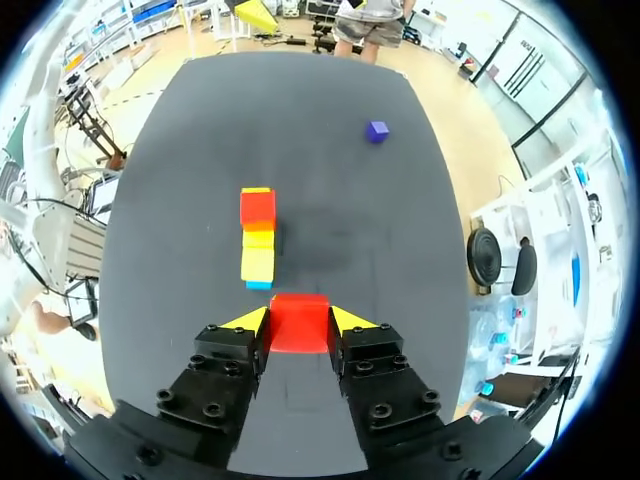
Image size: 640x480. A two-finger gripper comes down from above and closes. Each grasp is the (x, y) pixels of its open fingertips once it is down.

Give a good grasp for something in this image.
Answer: [[229, 272], [281, 200]]

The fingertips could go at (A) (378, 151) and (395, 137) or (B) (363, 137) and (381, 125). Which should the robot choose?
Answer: B

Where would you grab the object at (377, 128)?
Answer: [[363, 120], [376, 149]]

